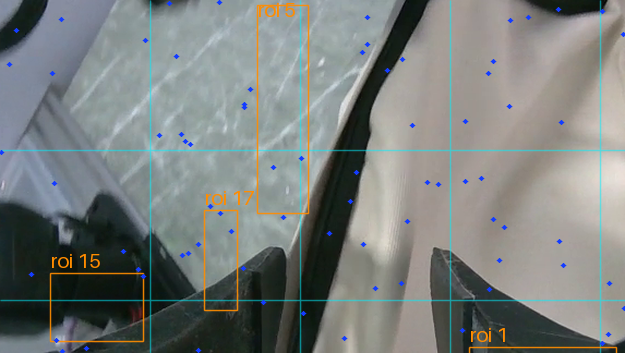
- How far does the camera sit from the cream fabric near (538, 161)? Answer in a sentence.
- Measured from the camera, the cream fabric near (538, 161) is 19.0cm away.
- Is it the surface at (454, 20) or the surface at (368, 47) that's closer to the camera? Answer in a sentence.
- Looking at the surface at (454, 20) and the surface at (368, 47), what sits nearer the lens is the surface at (454, 20).
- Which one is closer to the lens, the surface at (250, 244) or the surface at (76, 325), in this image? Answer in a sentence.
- Of the two, the surface at (250, 244) and the surface at (76, 325), the one nearest the camera is the surface at (250, 244).
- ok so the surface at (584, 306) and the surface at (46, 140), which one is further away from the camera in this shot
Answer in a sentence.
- Of the surface at (584, 306) and the surface at (46, 140), the camera is farther from the surface at (46, 140).
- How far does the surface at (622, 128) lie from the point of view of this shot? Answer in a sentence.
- Looking through the camera, the surface at (622, 128) is about 17.9cm away.
